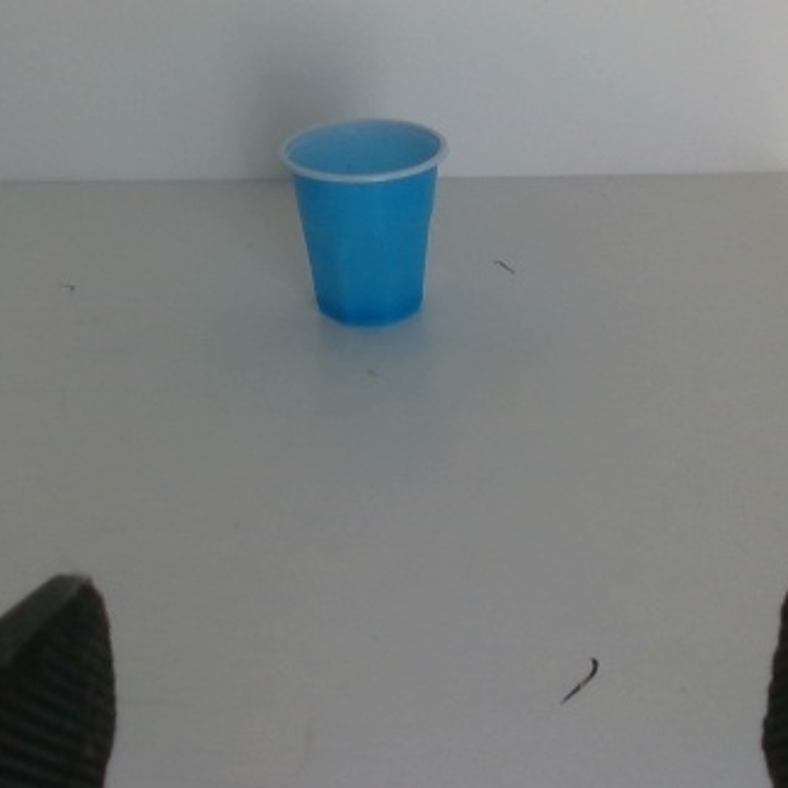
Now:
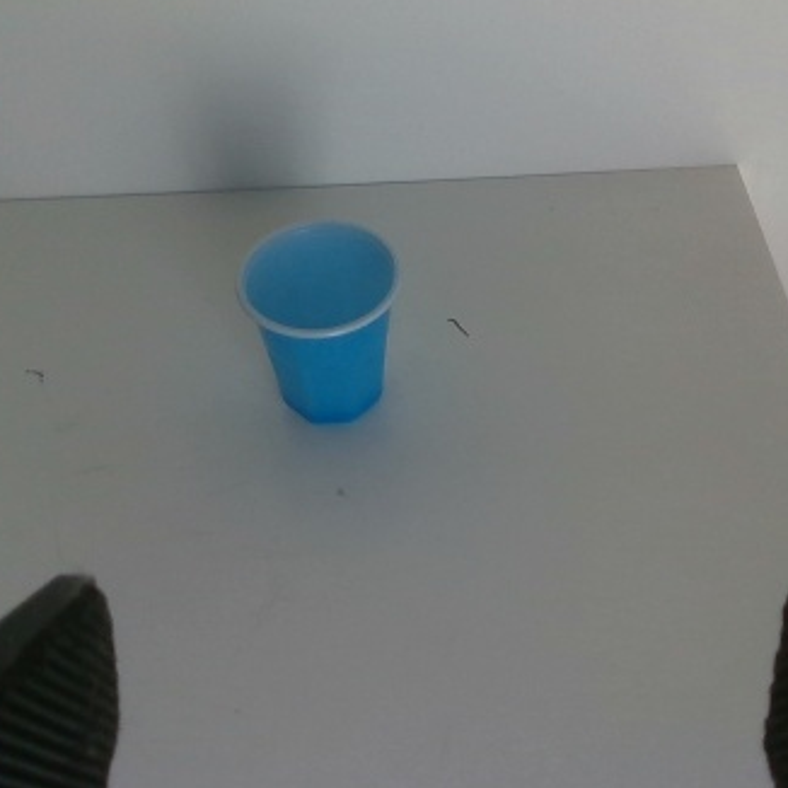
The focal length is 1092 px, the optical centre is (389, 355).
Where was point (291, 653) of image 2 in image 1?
[301, 486]
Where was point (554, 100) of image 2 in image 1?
[607, 90]
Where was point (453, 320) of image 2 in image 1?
[499, 262]
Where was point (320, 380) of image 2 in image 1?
[357, 255]
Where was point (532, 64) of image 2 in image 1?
[585, 48]
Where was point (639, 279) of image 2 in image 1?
[694, 239]
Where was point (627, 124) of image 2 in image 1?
[680, 121]
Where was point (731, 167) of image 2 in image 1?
[786, 173]
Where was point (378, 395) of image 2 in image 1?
[416, 304]
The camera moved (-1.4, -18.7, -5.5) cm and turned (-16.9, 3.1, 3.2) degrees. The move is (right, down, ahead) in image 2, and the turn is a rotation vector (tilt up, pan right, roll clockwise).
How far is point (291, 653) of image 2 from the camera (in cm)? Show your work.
Same point in image 1: (301, 486)
Lens distortion: small
Without the rotation = (301, 486) rotated by (16.9, -3.1, -3.2) degrees = (238, 168)
Disparity in y = 168 - 653 = -485 px
Pixels from centre = 168 - 355 = -187 px
Depth = (focal length × move down - pixels from centre × move ahead) / disparity = (1092 × (-18.7) - (-187) × (-5.5)) / (-485) = (-20420.4 - 1028.5) / (-485) = -21448.9 / (-485) = 44.2 cm
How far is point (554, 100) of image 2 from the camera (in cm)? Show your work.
Same point in image 1: (607, 90)
Lens distortion: small
Without the rotation = (607, 90) rotated by (16.9, -3.1, -3.2) degrees = (543, -297)
Disparity in y = -297 - 100 = -397 px
Pixels from centre = -297 - 355 = -652 px
Depth = (focal length × move down - pixels from centre × move ahead) / disparity = (1092 × (-18.7) - (-652) × (-5.5)) / (-397) = (-20420.4 - 3586) / (-397) = -24006.4 / (-397) = 60.5 cm
